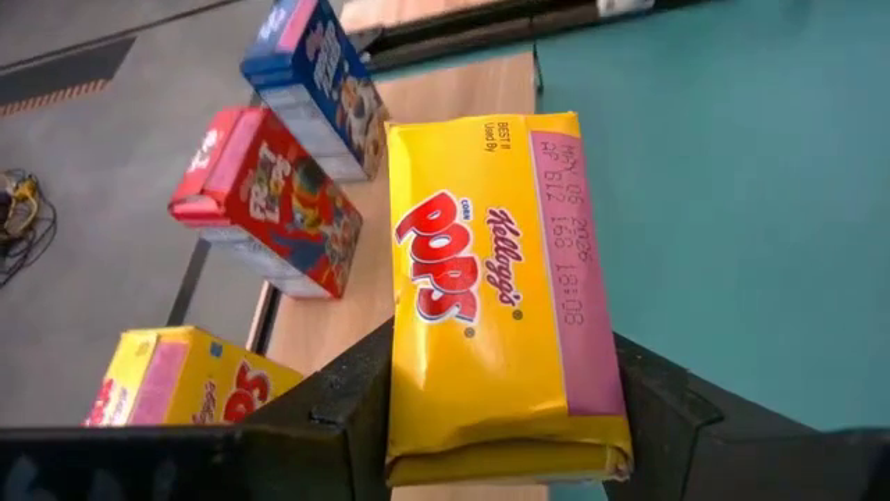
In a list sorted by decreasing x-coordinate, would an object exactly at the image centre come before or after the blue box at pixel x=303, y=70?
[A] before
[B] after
A
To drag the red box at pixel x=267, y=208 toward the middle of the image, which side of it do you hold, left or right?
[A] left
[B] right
B
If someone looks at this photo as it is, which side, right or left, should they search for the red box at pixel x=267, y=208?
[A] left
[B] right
A
